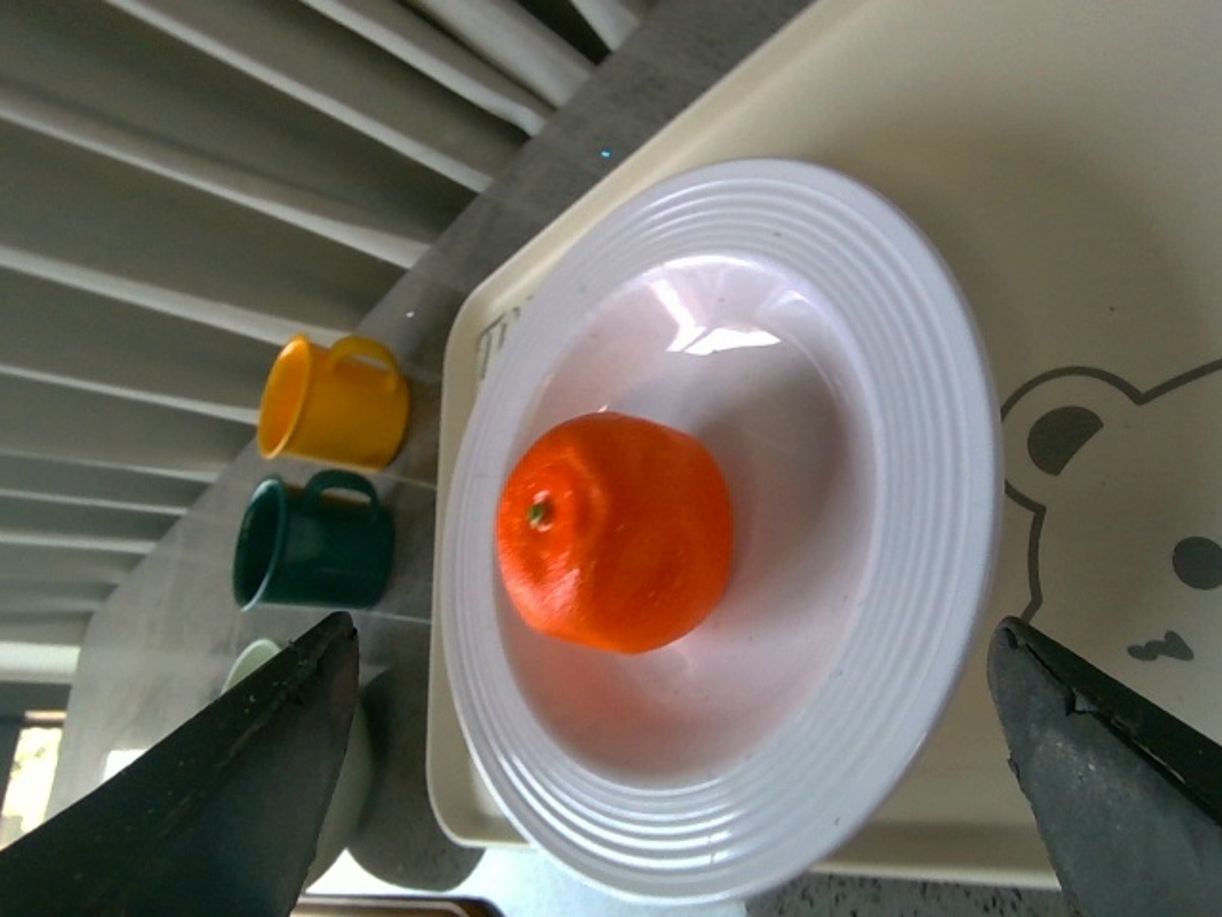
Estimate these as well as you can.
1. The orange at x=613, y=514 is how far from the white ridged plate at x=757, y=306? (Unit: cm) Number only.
8.7
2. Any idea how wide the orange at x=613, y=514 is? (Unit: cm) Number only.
7.1
